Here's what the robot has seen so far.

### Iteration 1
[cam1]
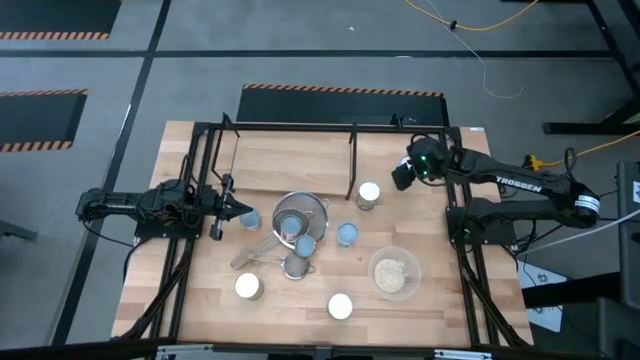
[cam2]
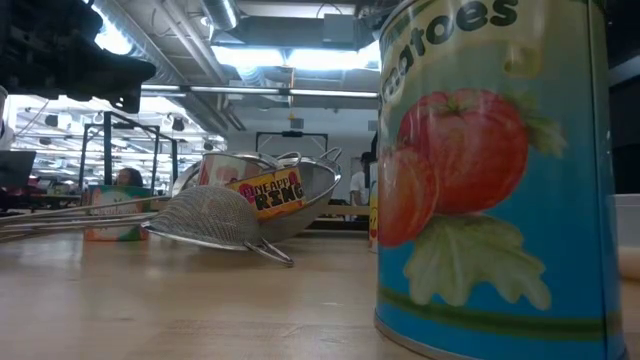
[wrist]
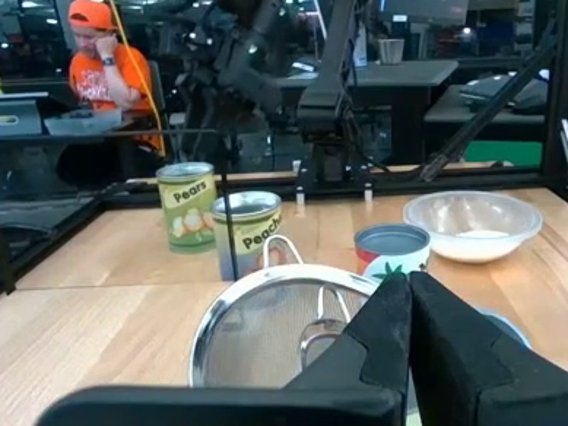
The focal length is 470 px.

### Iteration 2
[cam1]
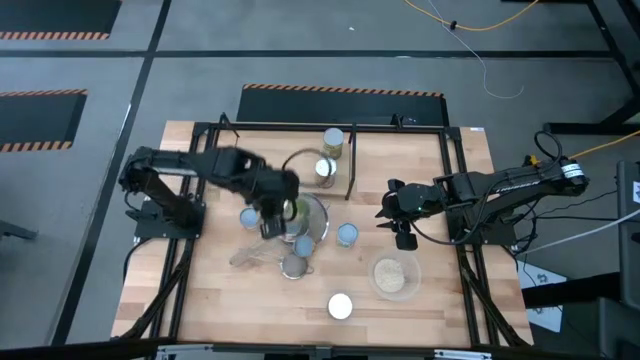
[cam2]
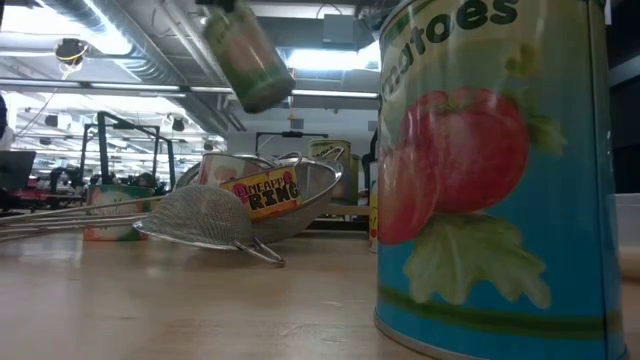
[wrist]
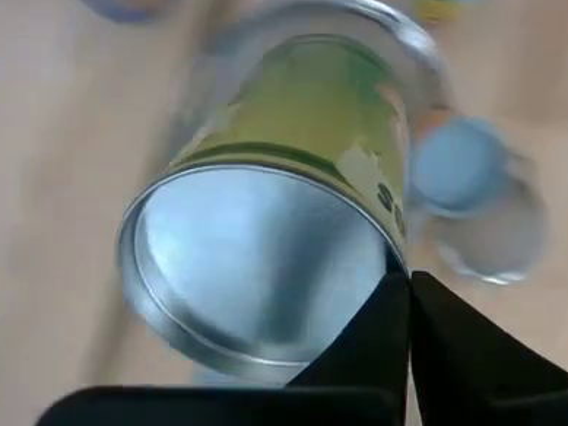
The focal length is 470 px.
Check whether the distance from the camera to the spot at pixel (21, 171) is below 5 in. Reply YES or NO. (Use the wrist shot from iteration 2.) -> NO.
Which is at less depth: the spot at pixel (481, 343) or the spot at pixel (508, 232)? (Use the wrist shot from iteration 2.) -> The spot at pixel (481, 343).
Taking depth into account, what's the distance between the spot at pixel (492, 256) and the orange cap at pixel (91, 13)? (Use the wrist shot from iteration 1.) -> About 94.3 in.
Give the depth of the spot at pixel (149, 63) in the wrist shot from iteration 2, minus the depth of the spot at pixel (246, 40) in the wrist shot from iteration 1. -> -8.9 in.
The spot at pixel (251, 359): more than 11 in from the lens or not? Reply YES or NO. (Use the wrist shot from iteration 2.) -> NO.
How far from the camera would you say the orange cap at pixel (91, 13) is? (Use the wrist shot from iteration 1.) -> About 93.1 in.
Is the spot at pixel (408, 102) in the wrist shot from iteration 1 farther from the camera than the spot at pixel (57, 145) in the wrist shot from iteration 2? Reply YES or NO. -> YES.
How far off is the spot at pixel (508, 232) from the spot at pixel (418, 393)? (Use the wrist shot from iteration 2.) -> About 9.9 in.
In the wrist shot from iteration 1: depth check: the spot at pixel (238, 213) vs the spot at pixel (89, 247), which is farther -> The spot at pixel (89, 247).
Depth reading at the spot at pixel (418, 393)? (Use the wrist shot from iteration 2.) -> About 3.5 in.
